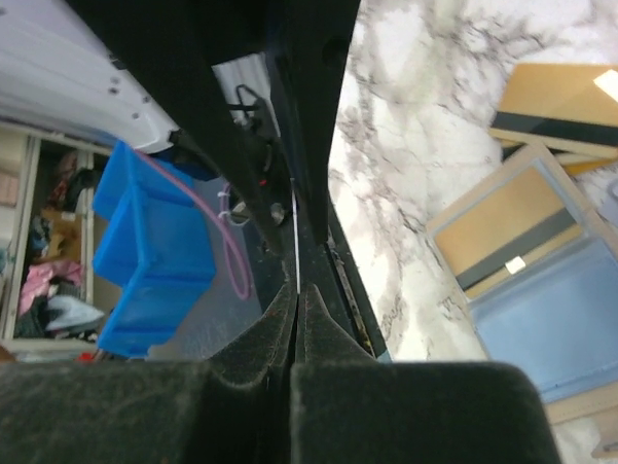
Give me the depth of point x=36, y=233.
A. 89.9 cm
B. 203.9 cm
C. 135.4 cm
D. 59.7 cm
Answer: B
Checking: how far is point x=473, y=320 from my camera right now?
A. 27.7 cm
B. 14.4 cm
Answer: A
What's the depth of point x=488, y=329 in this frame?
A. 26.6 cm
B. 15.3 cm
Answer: A
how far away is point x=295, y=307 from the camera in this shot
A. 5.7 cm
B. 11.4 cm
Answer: B
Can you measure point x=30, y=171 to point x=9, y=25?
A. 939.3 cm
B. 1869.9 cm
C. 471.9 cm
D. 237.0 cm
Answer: D
